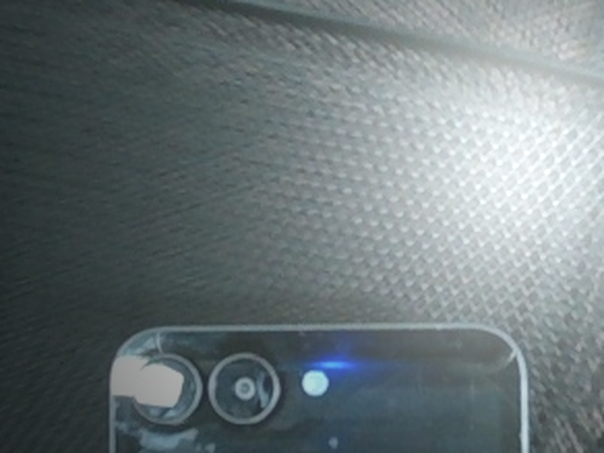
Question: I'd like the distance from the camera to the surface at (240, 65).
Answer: 11.4 inches

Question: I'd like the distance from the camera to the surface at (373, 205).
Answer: 11.4 inches

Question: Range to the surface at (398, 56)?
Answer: 11.1 inches

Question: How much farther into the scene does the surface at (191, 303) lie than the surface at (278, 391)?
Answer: 6.4 inches

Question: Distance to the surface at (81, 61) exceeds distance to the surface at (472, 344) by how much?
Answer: 6.1 inches

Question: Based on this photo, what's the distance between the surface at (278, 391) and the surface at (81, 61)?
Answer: 7.5 inches

